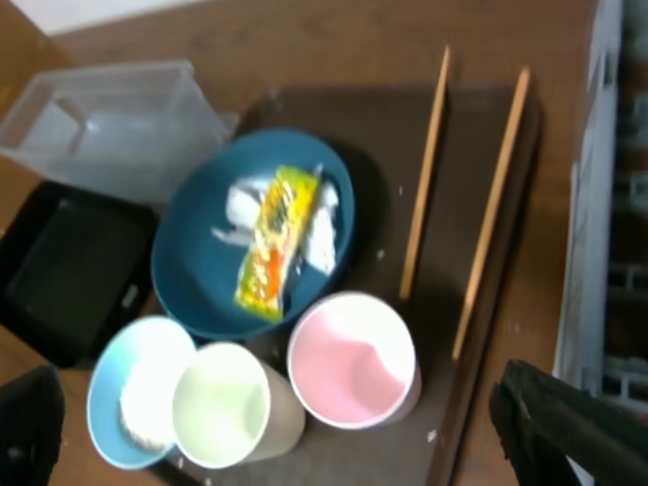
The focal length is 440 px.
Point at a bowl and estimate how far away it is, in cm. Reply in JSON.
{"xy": [196, 261], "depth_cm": 43.4}
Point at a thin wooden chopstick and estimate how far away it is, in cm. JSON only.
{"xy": [510, 134], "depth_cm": 34.0}
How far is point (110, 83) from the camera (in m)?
0.550
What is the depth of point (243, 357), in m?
0.291
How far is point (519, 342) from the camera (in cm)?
29.3
